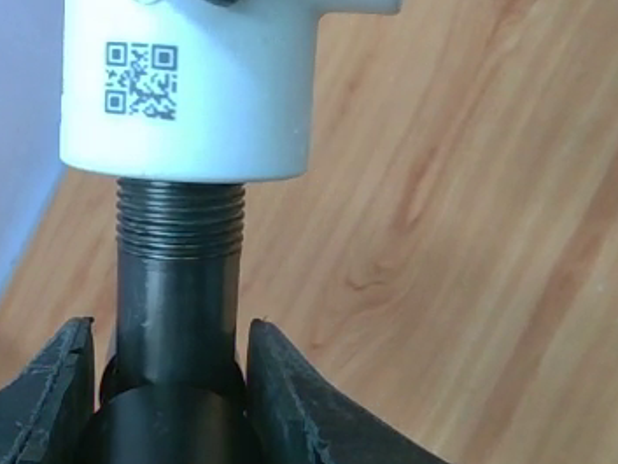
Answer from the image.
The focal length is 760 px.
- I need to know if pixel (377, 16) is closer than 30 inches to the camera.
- Yes.
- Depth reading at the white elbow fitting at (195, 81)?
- It's roughly 3.8 inches from the lens.
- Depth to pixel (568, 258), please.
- Close to 14.8 inches.
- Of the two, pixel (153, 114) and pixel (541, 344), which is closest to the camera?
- Looks like pixel (153, 114).
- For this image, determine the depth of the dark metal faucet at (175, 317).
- It's 4.4 inches away.
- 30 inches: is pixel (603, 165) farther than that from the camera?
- No.
